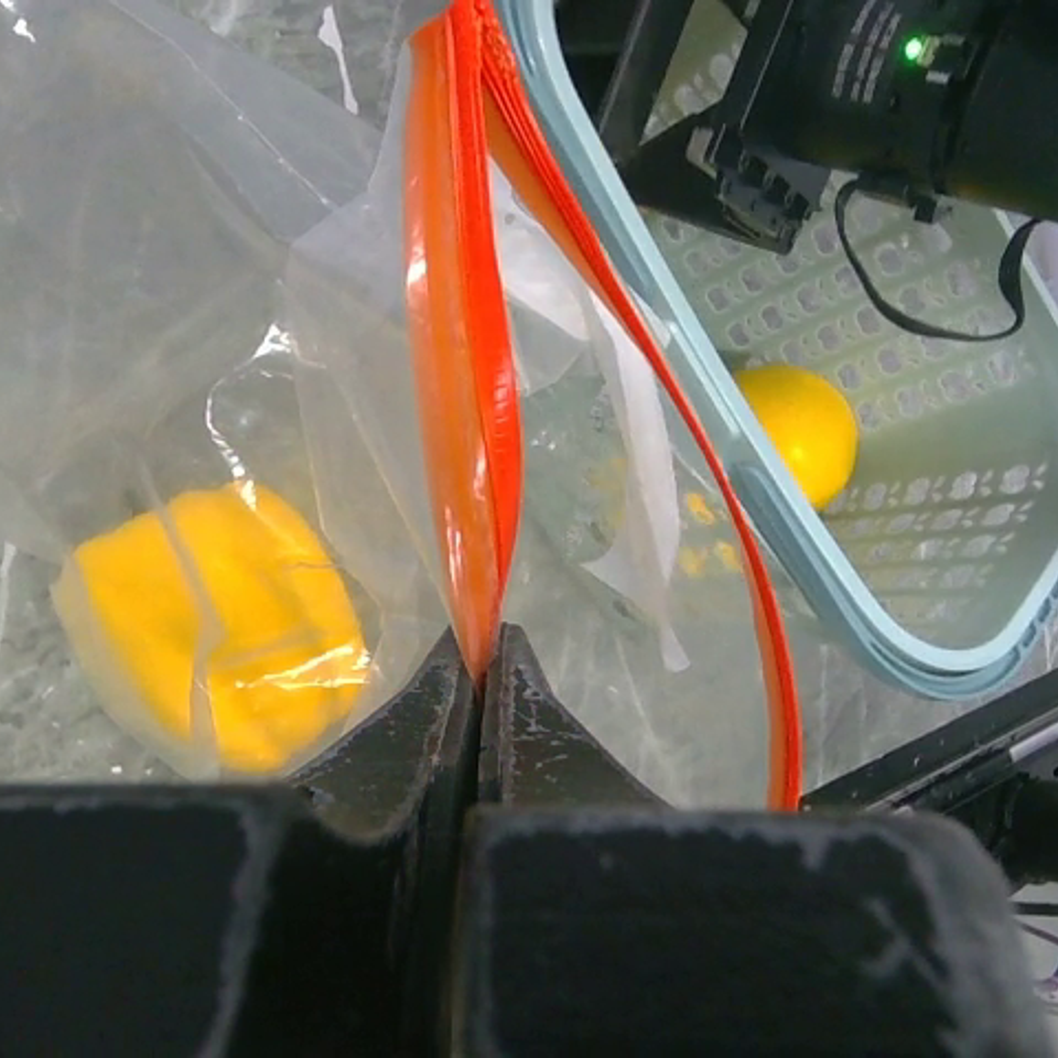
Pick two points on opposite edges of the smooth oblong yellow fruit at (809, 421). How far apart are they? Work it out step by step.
Real size ≈ 6.6 cm
Opposite edges: (776, 367), (846, 482)
Apparent size = √((846 − 776)² + (482 − 367)²) = 135 px
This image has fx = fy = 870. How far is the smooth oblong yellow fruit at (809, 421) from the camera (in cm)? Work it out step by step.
Distance = focal length × real size ÷ apparent size = 870 × 6.6 ÷ 135 = 42.5 cm
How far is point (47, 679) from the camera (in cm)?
29.8
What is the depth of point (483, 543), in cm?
11.4
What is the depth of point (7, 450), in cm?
30.2
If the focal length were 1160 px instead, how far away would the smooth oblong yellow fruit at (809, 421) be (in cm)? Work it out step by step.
Distance = focal length × real size ÷ apparent size = 1160 × 6.6 ÷ 135 = 56.7 cm
